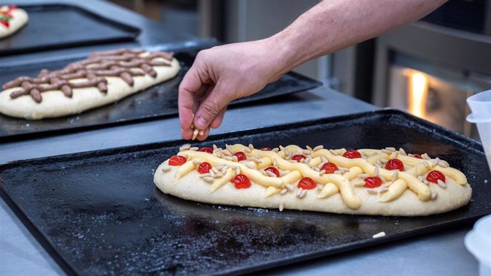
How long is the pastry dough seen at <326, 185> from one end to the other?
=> Maybe 0.340 m.
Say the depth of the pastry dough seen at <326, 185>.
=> Maybe 1.106 m.
